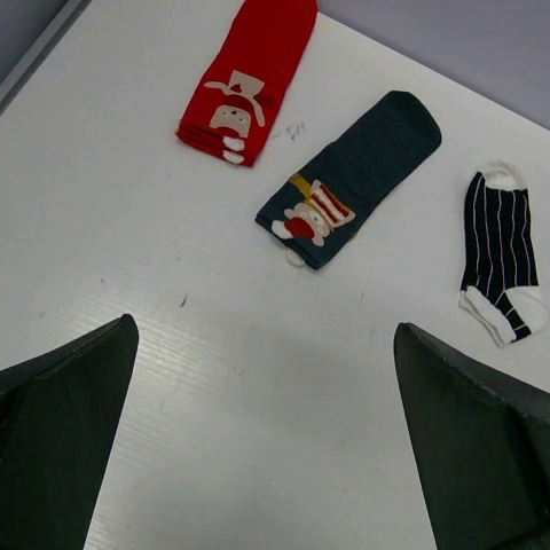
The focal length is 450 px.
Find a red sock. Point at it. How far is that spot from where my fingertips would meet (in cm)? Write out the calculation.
Where the fingertips would meet: pixel (264, 331), depth ≈ 14.9 cm
Red sock: pixel (229, 117), depth ≈ 44.4 cm
Forward = object depth - fingertip depth = 44.4 - 14.9 = 29.5 cm
Right of the fingertips ≈ -4.6 cm
Down from the fingertips ≈ -17.7 cm
Distance = √(forward² + right² + down²) = √(29.5² + (-4.6)² + (-17.7)²) = 34.7 cm
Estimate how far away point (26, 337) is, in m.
0.35
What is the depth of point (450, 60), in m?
0.53
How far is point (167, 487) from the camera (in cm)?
34.4
